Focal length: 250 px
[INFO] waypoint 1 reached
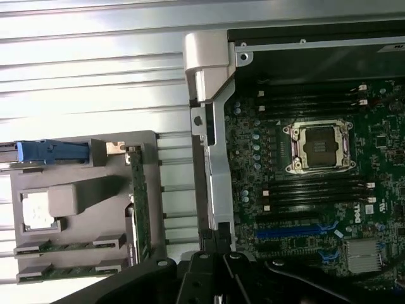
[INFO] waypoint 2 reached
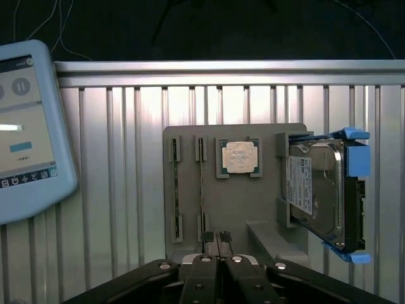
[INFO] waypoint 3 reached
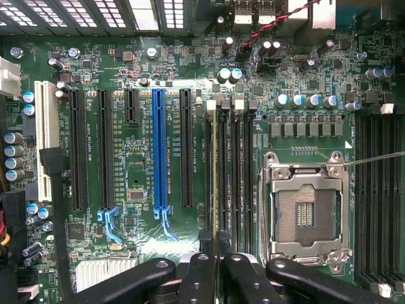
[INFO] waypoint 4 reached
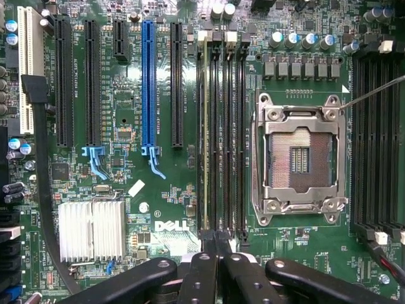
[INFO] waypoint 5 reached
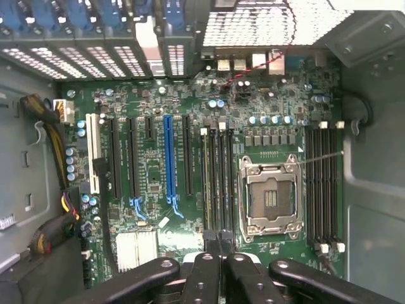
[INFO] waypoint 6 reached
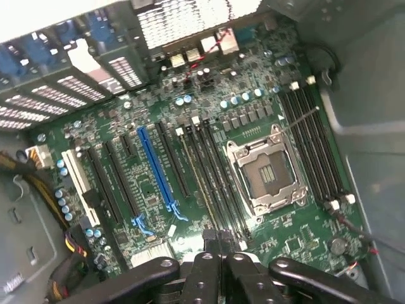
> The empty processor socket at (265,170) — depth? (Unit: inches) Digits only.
11.4
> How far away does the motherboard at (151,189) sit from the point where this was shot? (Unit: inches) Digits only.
11.1
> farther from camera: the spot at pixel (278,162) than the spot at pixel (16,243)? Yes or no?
yes
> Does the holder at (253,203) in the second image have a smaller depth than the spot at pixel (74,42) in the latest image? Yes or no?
no
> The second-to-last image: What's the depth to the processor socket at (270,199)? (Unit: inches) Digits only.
11.6
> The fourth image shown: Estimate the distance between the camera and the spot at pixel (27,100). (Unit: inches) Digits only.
6.3
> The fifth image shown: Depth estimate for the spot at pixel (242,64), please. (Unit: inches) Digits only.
10.7
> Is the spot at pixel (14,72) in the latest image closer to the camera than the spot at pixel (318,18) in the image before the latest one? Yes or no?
yes
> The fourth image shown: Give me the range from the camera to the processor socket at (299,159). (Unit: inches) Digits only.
7.6
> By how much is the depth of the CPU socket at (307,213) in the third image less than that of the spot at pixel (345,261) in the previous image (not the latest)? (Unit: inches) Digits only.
4.0
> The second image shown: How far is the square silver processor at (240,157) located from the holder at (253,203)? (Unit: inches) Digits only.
2.8
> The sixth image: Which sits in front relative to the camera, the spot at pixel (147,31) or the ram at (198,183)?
spot at pixel (147,31)
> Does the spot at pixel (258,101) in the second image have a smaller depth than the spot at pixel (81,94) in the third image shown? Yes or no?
no
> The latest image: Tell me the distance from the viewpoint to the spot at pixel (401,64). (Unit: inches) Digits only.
7.3
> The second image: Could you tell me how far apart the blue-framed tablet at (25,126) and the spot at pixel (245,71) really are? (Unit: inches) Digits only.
12.3
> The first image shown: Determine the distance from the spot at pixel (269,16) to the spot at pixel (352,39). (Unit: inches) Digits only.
7.8
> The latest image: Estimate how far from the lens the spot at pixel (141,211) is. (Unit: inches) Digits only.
11.1
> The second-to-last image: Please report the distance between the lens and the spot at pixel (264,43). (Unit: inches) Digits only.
9.6
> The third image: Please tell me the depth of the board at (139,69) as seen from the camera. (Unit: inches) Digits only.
7.6
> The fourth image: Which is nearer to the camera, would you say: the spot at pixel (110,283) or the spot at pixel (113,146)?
spot at pixel (110,283)
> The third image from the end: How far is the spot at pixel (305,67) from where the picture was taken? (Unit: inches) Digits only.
7.5
